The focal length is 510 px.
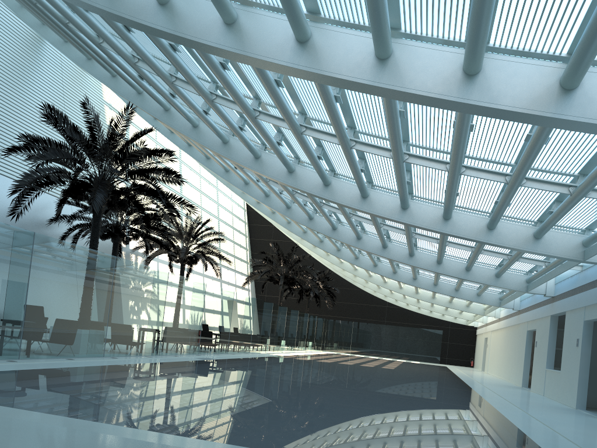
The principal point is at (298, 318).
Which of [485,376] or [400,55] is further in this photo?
[485,376]

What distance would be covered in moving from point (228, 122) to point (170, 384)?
5.44m

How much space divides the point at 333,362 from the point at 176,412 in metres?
18.6

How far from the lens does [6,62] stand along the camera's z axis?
62.8 ft

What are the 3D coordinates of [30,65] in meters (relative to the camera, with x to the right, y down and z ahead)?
(-10.75, -10.15, 20.39)

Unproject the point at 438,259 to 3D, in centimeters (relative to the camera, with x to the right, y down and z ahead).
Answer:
(452, -191, 1638)

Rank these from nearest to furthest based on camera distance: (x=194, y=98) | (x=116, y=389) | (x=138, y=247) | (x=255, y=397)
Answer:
1. (x=116, y=389)
2. (x=255, y=397)
3. (x=194, y=98)
4. (x=138, y=247)

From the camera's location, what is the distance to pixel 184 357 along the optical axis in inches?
651

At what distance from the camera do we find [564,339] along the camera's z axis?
47.9ft

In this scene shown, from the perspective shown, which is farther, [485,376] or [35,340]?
[485,376]

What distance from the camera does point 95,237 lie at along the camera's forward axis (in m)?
14.1

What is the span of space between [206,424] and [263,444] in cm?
102

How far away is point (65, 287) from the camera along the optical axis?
11.6m

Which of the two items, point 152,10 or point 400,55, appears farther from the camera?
point 152,10

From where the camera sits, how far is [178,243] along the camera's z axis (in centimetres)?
3137

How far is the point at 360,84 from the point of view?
5.64m

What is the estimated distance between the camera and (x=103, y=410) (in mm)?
6156

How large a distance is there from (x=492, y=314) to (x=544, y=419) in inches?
758

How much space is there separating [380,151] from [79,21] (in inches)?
248

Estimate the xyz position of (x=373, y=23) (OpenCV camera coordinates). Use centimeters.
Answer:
(73, -288, 495)

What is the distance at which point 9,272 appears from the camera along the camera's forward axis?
997 centimetres

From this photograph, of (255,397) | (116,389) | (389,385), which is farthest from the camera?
(389,385)

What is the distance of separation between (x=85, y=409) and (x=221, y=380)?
5.02 meters
